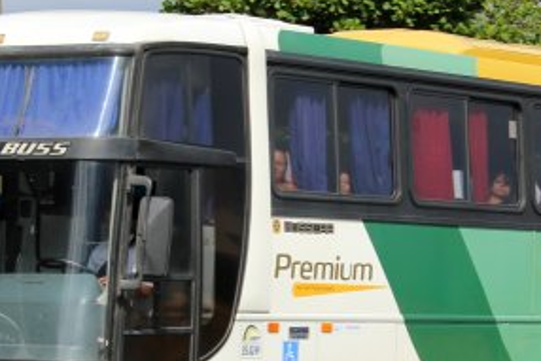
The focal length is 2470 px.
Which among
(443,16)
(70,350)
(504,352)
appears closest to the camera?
(70,350)

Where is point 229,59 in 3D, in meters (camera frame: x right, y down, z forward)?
(-0.26, -0.78, 15.92)

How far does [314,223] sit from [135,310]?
6.45 feet

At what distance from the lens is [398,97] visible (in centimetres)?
1751

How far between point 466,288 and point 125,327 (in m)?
3.88

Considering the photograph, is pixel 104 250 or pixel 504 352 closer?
pixel 104 250

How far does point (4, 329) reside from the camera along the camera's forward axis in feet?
48.8

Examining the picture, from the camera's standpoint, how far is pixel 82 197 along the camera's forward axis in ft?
48.8

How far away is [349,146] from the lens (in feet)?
55.6

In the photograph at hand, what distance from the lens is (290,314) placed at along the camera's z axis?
16.3m

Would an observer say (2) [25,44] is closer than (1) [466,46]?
Yes

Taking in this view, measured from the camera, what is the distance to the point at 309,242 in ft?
54.0

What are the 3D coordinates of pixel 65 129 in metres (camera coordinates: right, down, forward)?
(-1.25, -0.31, 15.12)

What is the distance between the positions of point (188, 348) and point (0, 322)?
1.22m

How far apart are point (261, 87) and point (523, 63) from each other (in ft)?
12.0

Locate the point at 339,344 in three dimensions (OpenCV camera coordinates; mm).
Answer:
(468, 1117, 16749)

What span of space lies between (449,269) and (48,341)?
4.06 m

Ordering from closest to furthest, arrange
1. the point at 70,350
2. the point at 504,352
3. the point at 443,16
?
the point at 70,350
the point at 504,352
the point at 443,16

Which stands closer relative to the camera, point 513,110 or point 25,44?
point 25,44

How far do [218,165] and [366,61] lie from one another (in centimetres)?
204

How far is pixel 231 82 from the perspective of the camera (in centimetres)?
1593

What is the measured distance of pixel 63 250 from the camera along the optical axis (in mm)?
14828

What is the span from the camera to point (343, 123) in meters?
16.9
